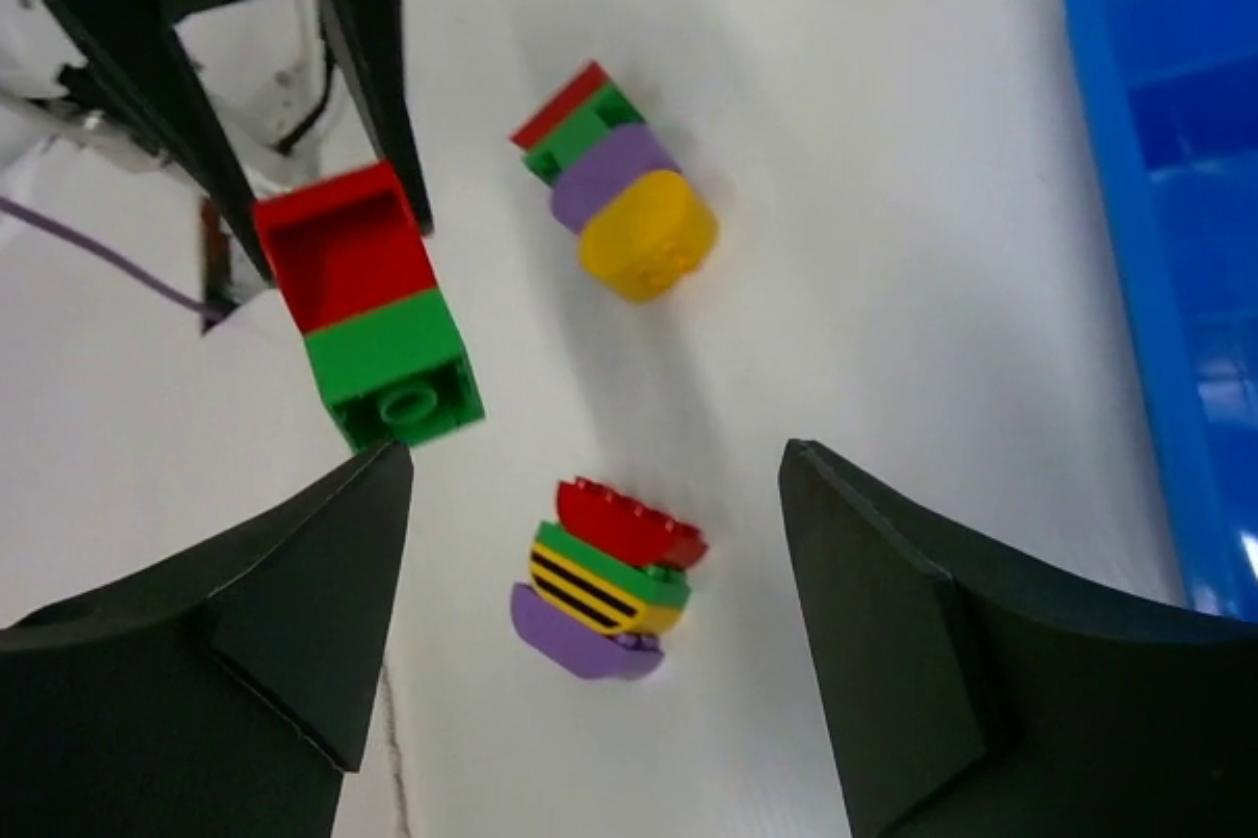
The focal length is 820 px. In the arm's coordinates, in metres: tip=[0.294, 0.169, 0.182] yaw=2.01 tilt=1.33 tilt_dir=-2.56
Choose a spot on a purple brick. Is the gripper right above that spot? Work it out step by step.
Purple brick: pixel (626, 152)
Where the gripper would land: (866, 599)
Offset right in the picture ≈ -0.079 m
Offset up in the picture ≈ 0.214 m
Picture right, in the arm's axes = (cos(yaw), sin(yaw)) = (cos(2.01), sin(2.01)) = (-0.425, 0.905)
Picture up, in the arm's axes = (-sin(yaw), cos(yaw)) = (-0.905, -0.425)
Move = offset right * picture right + offset up * picture up = -0.079 * (-0.425, 0.905) + 0.214 * (-0.905, -0.425) = (-0.160, -0.162) m
Goal = tip + move = (0.294, 0.169) + (-0.160, -0.162) = (0.134, 0.007) m
Length of the move = sqrt((-0.160)^2 + (-0.162)^2) = 0.228 m
Lined up (within 0.02 m)? 0.228 >= 0.02, so no
